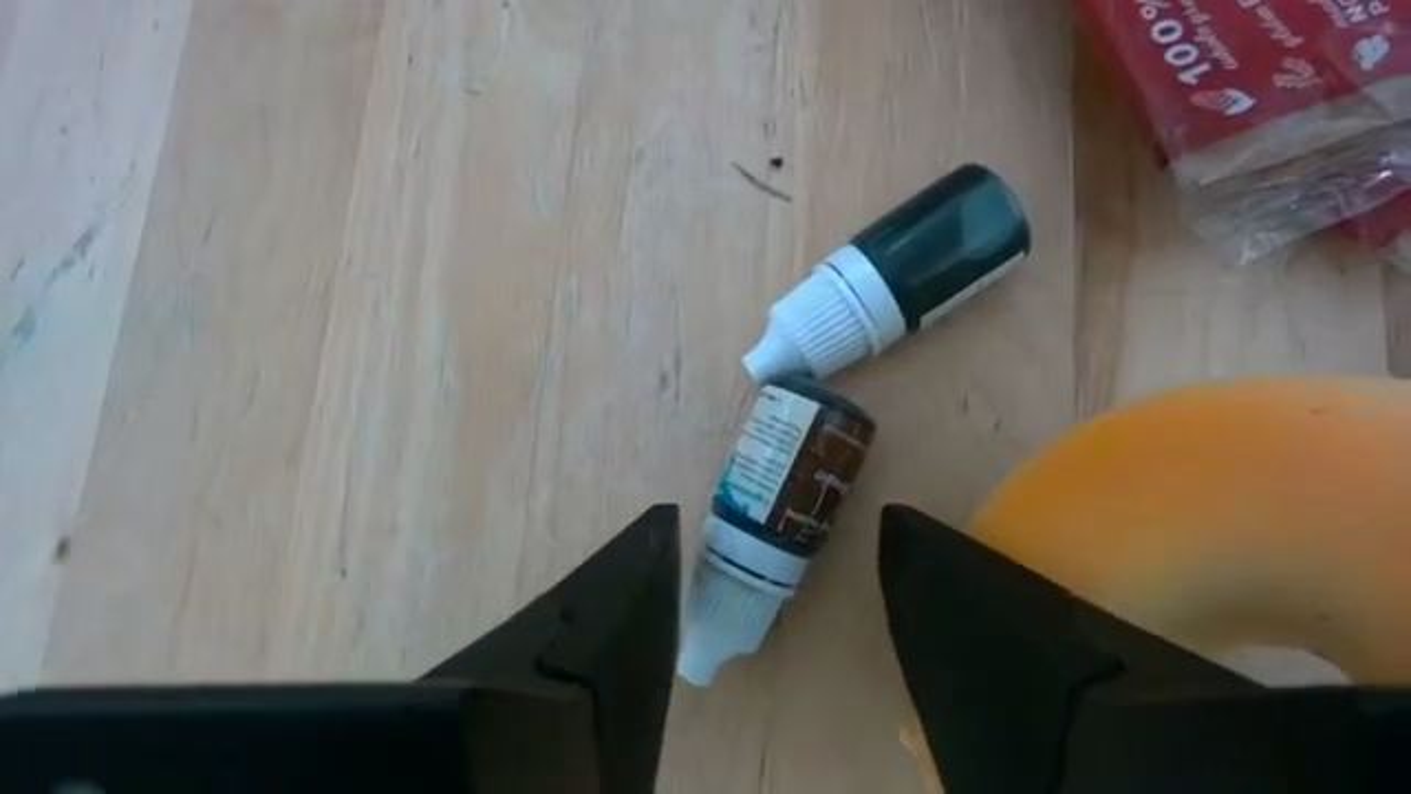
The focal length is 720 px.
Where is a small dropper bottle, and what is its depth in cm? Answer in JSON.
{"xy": [949, 241], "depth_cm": 11.5}
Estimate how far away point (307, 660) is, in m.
0.131
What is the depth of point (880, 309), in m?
0.115
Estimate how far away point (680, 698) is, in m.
0.122
